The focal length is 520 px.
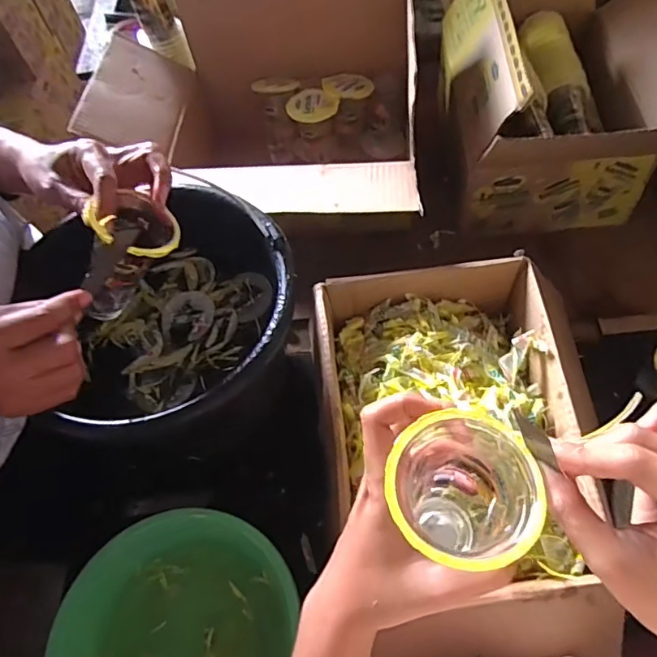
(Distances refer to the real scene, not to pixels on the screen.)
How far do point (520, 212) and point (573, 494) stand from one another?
55.7 cm

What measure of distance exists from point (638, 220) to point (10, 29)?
5.672ft

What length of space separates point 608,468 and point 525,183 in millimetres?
534

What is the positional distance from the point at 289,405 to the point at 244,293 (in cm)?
15.9

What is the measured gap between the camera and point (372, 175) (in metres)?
0.655

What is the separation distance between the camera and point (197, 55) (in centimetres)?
81.9

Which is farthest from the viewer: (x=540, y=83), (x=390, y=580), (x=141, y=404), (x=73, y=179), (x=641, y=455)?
(x=540, y=83)

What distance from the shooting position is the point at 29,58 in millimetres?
1611

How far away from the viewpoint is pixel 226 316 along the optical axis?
22.27 inches

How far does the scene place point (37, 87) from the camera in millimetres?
1646

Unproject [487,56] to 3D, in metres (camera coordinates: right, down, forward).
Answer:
(0.207, -0.353, 0.670)

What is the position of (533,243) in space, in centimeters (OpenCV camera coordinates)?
(29.8, -12.3, 74.1)

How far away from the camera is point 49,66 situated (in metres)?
1.710

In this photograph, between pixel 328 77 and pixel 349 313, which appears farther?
pixel 328 77

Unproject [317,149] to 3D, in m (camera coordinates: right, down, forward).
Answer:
(-0.016, -0.281, 0.818)

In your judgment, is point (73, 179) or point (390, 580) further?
point (73, 179)

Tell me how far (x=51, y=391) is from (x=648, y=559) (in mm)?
365

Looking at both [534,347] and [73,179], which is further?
[534,347]

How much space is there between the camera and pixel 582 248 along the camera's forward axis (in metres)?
0.718

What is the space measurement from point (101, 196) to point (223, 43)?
50.1cm

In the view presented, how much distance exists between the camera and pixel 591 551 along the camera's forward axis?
0.224m

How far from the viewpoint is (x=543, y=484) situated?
0.783 feet

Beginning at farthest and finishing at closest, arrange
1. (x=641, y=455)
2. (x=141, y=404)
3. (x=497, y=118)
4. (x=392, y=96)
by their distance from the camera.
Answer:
(x=392, y=96), (x=497, y=118), (x=141, y=404), (x=641, y=455)
